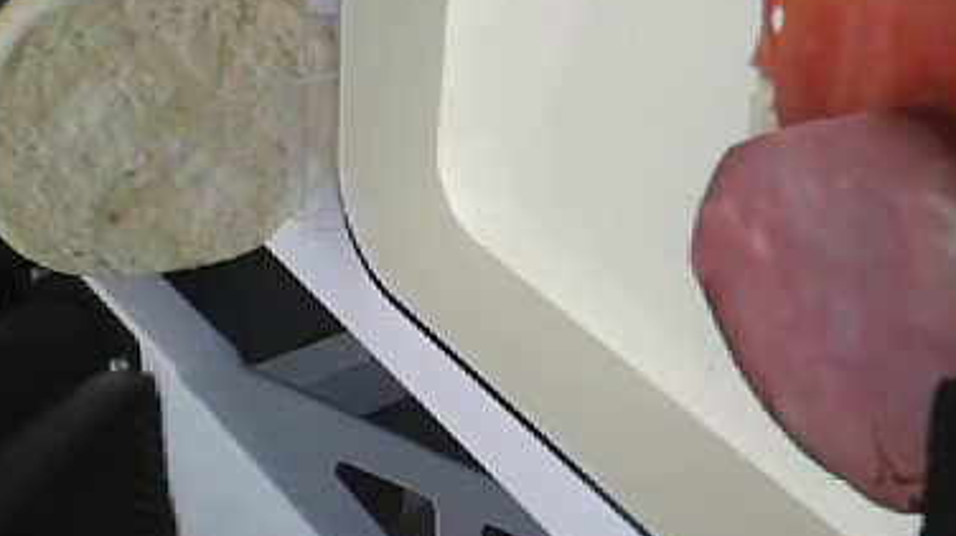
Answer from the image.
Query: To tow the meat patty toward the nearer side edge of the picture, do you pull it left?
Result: No
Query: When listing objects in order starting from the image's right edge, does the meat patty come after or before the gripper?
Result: Before
